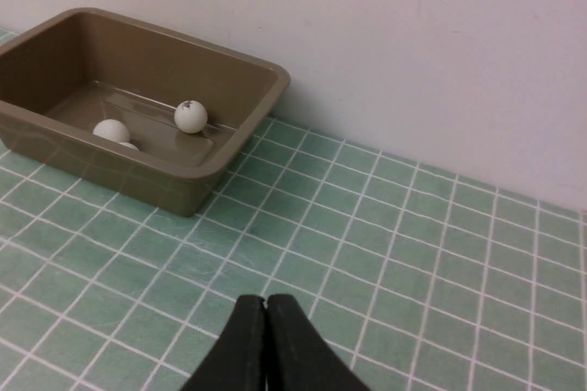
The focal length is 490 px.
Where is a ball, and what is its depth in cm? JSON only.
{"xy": [189, 114], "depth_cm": 60.0}
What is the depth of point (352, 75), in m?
0.58
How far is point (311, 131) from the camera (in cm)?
65.7
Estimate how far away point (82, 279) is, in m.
0.46
